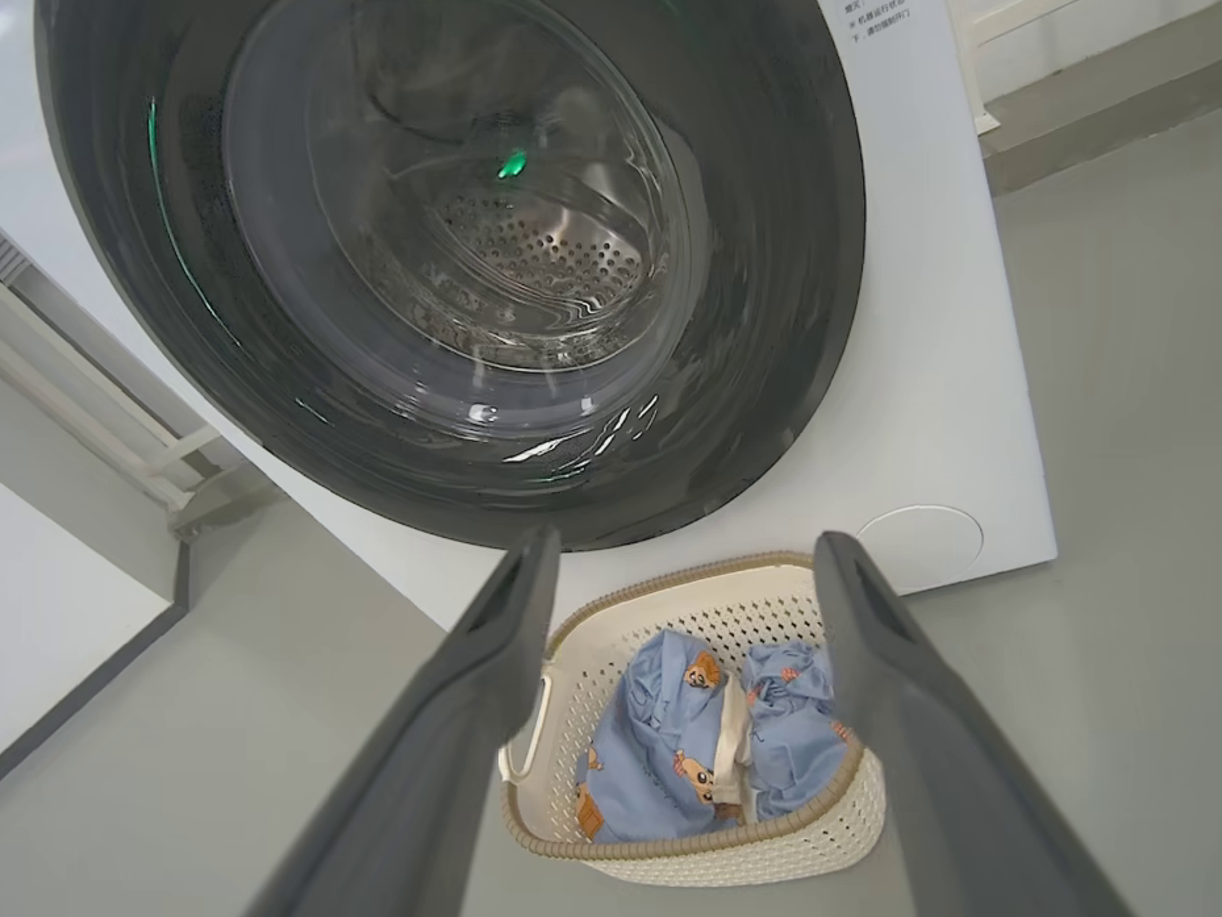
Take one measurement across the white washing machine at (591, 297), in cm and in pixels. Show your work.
Actual size ≈ 61.8 cm
Endpoints: (75, 297), (1008, 297)
Apparent size = 1008 - 75 = 933 px
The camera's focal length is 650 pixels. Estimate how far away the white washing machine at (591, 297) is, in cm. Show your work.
Distance = focal length × actual size / apparent size = 650 × 61.8 / 933 = 43.1 cm
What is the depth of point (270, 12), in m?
0.318
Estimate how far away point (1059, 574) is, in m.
0.538
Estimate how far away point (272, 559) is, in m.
1.312
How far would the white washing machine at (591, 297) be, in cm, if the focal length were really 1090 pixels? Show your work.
Distance = focal length × actual size / apparent size = 1090 × 61.8 / 933 = 72.2 cm
